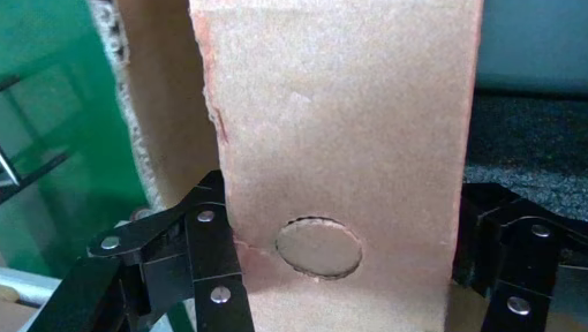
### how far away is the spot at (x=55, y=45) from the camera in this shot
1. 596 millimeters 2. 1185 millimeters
2

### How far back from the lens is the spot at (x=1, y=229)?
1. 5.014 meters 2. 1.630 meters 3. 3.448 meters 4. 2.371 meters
2

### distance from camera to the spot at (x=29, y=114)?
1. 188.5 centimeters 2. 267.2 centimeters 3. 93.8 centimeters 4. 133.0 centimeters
4

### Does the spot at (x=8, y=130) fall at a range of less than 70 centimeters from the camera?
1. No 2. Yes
1

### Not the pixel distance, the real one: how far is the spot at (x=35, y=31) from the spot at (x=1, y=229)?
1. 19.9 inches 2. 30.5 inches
2

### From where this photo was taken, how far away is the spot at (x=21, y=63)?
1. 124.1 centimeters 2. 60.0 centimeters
1

